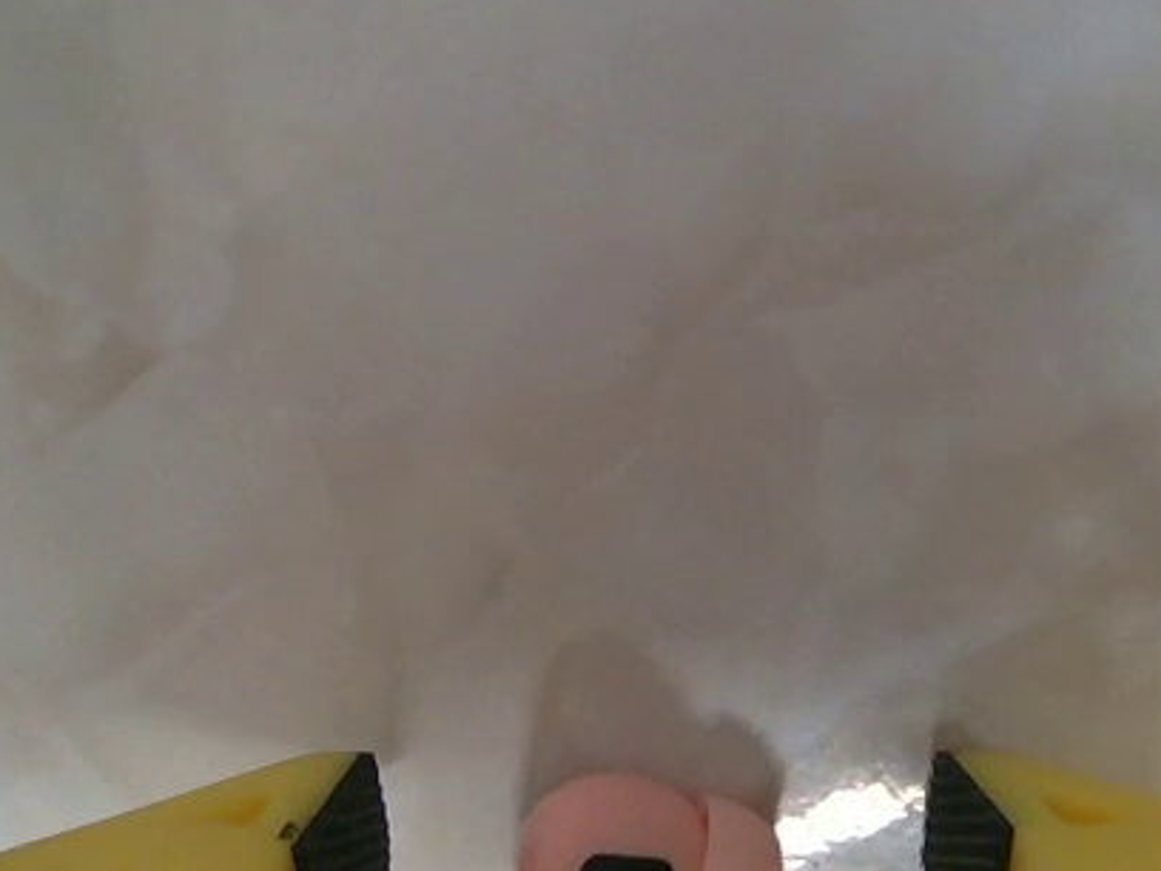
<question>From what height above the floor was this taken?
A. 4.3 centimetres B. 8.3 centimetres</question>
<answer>B. 8.3 centimetres</answer>
